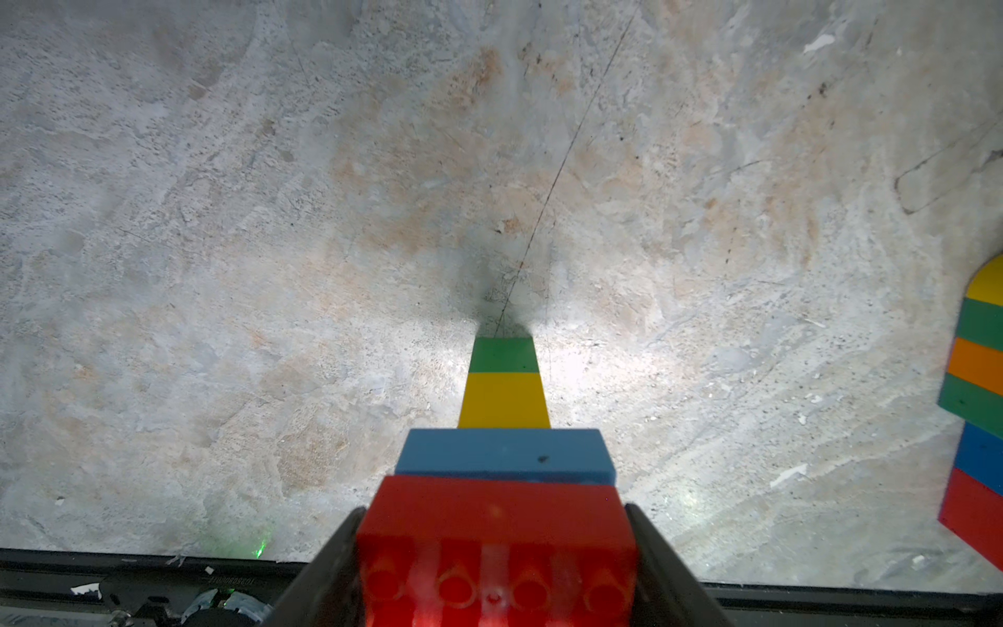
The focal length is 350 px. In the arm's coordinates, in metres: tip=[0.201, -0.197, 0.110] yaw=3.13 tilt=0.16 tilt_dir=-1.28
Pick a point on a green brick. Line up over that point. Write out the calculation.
Green brick: pixel (499, 353)
Going straight down, the gripper lands at: (495, 519)
Error right in the image ≈ -0.002 m
Error up in the image ≈ 0.010 m
Image right, in the arm's axes = (cos(yaw), sin(yaw)) = (cos(3.13), sin(3.13)) = (-1.000, 0.012)
Image up, in the arm's axes = (-sin(yaw), cos(yaw)) = (-0.012, -1.000)
Move = error right * image right + error up * image up = -0.002 * (-1.000, 0.012) + 0.010 * (-0.012, -1.000) = (0.002, -0.010) m
Goal = tip + move = (0.201, -0.197) + (0.002, -0.010) = (0.203, -0.207) m
Length of the move = sqrt(0.002^2 + (-0.010)^2) = 0.010 m
Lined up before moving (within 0.02 m)? 0.010 < 0.02, so yes
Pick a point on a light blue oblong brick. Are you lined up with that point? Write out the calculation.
Light blue oblong brick: pixel (548, 455)
Going straight down, the gripper lands at: (495, 519)
Error right in the image ≈ 0.015 m
Error up in the image ≈ 0.011 m
Image right, in the arm's axes = (cos(yaw), sin(yaw)) = (cos(3.13), sin(3.13)) = (-1.000, 0.012)
Image up, in the arm's axes = (-sin(yaw), cos(yaw)) = (-0.012, -1.000)
Move = error right * image right + error up * image up = 0.015 * (-1.000, 0.012) + 0.011 * (-0.012, -1.000) = (-0.015, -0.011) m
Goal = tip + move = (0.201, -0.197) + (-0.015, -0.011) = (0.186, -0.208) m
Length of the move = sqrt((-0.015)^2 + (-0.011)^2) = 0.019 m
Lined up (within 0.02 m)? 0.019 < 0.02, so yes
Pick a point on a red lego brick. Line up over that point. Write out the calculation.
Red lego brick: pixel (475, 552)
Going straight down, the gripper lands at: (495, 519)
Error right in the image ≈ -0.003 m
Error up in the image ≈ 0.009 m, ignoring height (the point only appears below the landing spot because of the viewpoint)
Image right, in the arm's axes = (cos(yaw), sin(yaw)) = (cos(3.13), sin(3.13)) = (-1.000, 0.012)
Image up, in the arm's axes = (-sin(yaw), cos(yaw)) = (-0.012, -1.000)
Move = error right * image right + error up * image up = -0.003 * (-1.000, 0.012) + 0.009 * (-0.012, -1.000) = (0.003, -0.009) m
Goal = tip + move = (0.201, -0.197) + (0.003, -0.009) = (0.204, -0.206) m
Length of the move = sqrt(0.003^2 + (-0.009)^2) = 0.009 m
Lined up before moving (within 0.02 m)? 0.009 < 0.02, so yes
